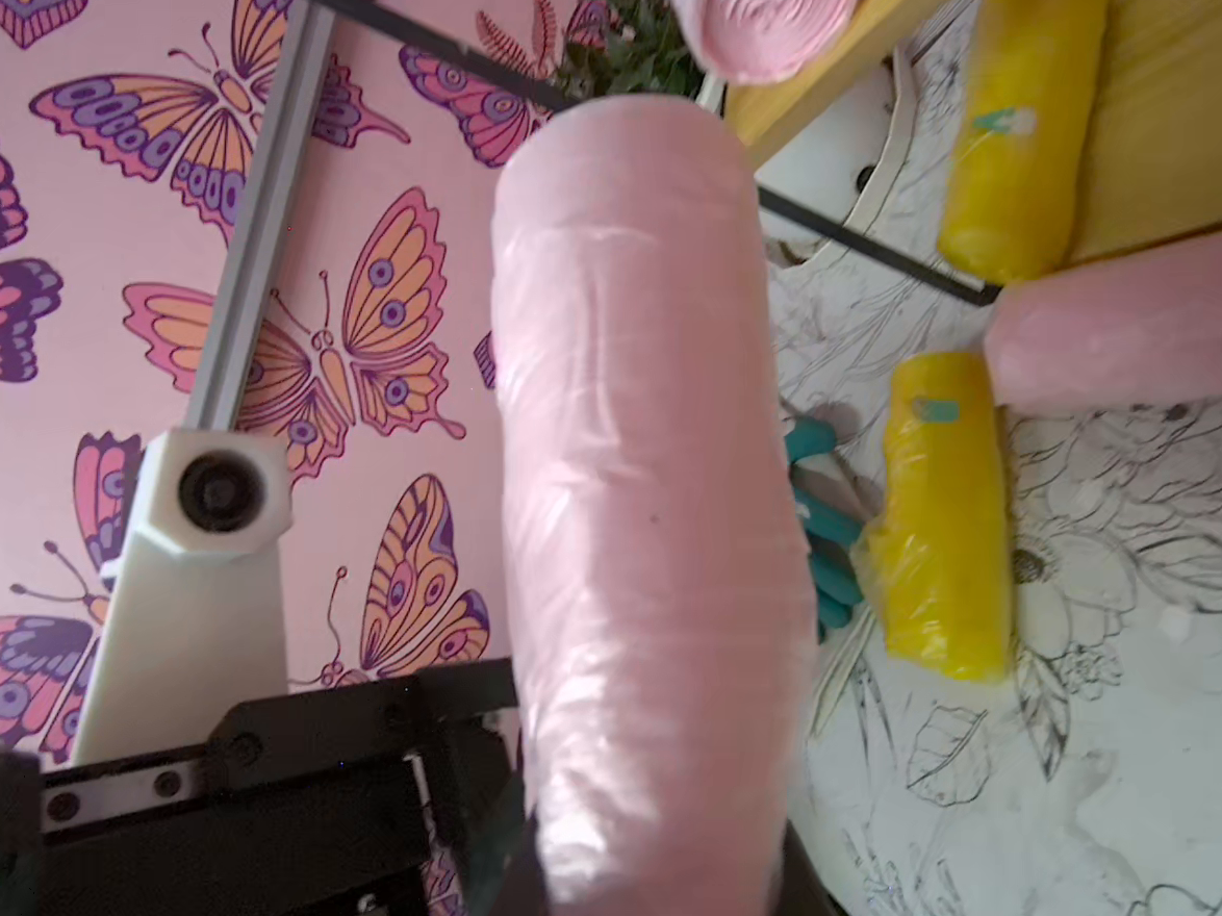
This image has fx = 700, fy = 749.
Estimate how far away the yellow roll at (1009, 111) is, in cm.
29.6
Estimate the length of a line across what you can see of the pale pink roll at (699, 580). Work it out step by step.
Physical size ≈ 3.8 cm
Edge pixels: (511, 591), (808, 575)
Size in the image = √((808 - 511)² + (591 - 575)²) = 297 px
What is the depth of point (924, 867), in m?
0.327
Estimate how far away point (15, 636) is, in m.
0.509
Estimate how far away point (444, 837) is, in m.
0.190
